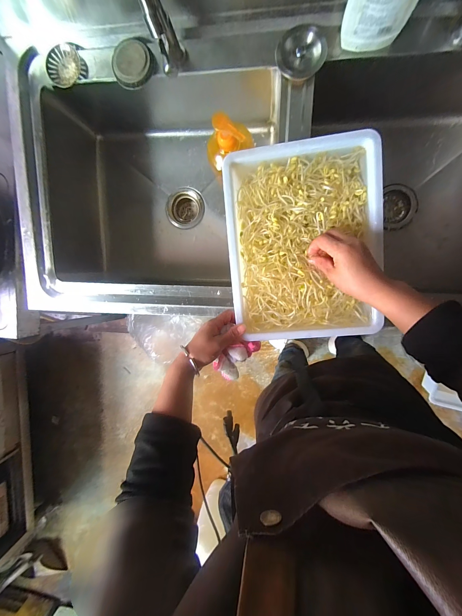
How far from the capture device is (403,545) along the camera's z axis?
12.2 centimetres

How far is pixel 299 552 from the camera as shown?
15.8 cm

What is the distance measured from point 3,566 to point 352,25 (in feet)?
7.478

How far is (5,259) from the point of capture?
74.5cm

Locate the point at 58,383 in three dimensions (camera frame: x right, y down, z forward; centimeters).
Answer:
(-95.1, 41.5, 136.9)

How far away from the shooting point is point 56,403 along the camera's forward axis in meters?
1.365

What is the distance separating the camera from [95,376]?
1390mm

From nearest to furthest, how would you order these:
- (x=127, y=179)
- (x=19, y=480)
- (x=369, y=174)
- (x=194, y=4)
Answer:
(x=369, y=174), (x=194, y=4), (x=127, y=179), (x=19, y=480)

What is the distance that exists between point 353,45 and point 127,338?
1374 millimetres

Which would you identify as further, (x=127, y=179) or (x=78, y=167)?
(x=127, y=179)

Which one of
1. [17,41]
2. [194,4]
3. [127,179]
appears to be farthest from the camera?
[127,179]

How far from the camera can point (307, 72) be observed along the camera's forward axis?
1.480ft

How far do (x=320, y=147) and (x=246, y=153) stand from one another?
0.379ft

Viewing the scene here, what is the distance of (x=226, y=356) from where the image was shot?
1.418 feet

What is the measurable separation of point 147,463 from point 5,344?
1.215 meters

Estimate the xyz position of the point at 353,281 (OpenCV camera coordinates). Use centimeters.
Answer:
(17.6, -3.8, 35.6)

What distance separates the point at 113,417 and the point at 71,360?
405 mm

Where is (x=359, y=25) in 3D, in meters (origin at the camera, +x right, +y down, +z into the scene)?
(0.202, -0.444, 0.390)

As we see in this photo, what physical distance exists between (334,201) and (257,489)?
0.405m

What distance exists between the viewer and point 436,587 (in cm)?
11.2

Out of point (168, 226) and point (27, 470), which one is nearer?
point (168, 226)

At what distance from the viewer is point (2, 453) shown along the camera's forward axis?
1155 mm

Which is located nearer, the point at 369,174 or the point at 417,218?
the point at 369,174
